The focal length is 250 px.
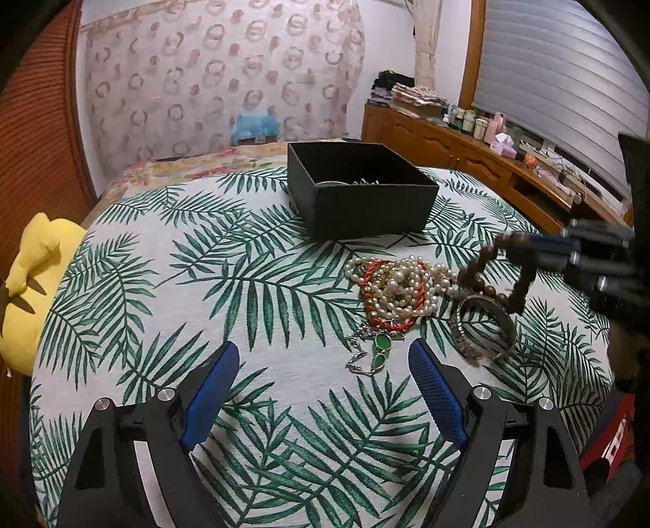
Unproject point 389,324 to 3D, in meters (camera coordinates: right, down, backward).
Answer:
(0.045, 0.033, -0.167)

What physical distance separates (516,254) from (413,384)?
0.11m

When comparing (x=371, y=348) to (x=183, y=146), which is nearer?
(x=371, y=348)

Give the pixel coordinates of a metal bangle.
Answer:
(484, 329)

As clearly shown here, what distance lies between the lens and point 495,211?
331 mm

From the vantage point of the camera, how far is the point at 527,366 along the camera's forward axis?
0.15 m

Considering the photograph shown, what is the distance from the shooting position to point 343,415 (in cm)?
12.5

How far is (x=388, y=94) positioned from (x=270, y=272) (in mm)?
2146

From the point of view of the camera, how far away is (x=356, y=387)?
0.452 ft

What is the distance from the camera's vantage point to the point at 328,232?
22.2 centimetres

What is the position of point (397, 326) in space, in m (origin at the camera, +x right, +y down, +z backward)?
(0.049, 0.034, -0.163)

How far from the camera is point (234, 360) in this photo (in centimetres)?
10.9

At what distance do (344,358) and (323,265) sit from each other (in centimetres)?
8.3

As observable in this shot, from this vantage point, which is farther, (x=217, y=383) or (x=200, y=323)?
(x=200, y=323)

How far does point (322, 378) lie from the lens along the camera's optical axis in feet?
0.46

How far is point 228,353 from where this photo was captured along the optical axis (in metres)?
0.10

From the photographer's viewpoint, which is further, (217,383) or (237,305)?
(237,305)

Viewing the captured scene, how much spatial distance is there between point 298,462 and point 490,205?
0.44 metres
